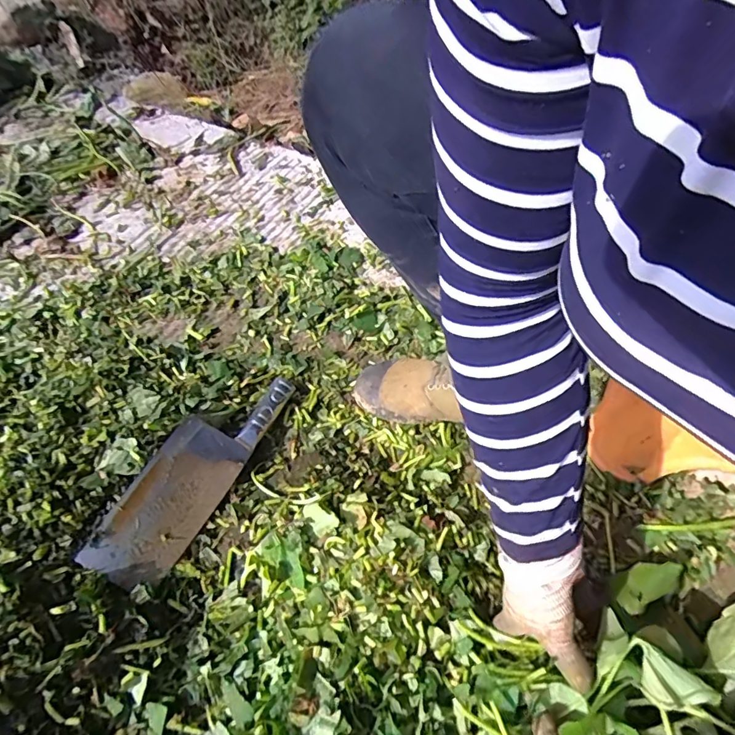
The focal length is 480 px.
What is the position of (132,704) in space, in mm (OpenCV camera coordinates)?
(-216, 309, 441)

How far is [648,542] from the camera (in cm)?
54.0

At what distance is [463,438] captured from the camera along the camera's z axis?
2.059 feet

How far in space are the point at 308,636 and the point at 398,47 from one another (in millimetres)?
512

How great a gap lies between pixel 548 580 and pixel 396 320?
0.441 m

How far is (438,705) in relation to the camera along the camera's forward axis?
0.428 meters

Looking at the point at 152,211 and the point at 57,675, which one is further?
the point at 152,211

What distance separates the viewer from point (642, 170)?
0.154 m

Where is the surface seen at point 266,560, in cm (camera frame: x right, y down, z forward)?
(-11.0, 20.9, 52.2)

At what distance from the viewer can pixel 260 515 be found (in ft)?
1.825

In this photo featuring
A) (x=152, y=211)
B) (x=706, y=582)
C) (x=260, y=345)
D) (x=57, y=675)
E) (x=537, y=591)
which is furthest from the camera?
(x=152, y=211)

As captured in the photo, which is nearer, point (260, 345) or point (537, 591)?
point (537, 591)

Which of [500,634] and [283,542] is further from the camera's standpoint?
[283,542]

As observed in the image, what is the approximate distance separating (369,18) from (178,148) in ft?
2.755

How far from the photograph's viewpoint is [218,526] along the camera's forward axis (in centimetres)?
55.0

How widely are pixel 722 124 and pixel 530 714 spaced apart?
438mm

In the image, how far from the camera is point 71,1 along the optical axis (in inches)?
75.07

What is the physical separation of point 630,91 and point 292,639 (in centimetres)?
49.0

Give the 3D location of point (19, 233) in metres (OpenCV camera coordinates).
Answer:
(-0.642, -0.247, 0.887)

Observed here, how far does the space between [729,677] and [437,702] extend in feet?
0.795

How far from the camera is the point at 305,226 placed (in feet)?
2.996

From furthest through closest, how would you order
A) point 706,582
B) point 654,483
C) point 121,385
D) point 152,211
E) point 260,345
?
point 152,211 > point 260,345 > point 121,385 > point 654,483 > point 706,582

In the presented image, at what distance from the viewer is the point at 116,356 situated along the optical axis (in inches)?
27.24
